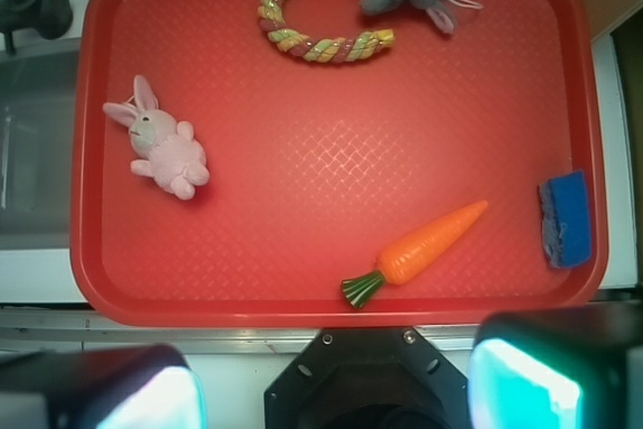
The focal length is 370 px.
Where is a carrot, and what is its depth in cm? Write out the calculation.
Location: (417, 255)
Endpoints: (346, 298), (488, 204)
Size in the image = sqrt((488 - 346)^2 + (298 - 204)^2) = 170 px
Physical size: about 12.8 cm
Distance from the camera = focal length * physical size / size in the image = 370 * 12.8 / 170 = 27.9 cm
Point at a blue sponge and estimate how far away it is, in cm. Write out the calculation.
Location: (567, 218)
Endpoints: (563, 176), (569, 267)
Size in the image = sqrt((569 - 563)^2 + (267 - 176)^2) = 91 px
Physical size: about 6.7 cm
Distance from the camera = focal length * physical size / size in the image = 370 * 6.7 / 91 = 27.2 cm
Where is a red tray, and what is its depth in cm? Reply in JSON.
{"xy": [324, 162], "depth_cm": 28.0}
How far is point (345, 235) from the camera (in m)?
0.278
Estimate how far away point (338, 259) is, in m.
0.277
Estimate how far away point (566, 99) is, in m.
0.286
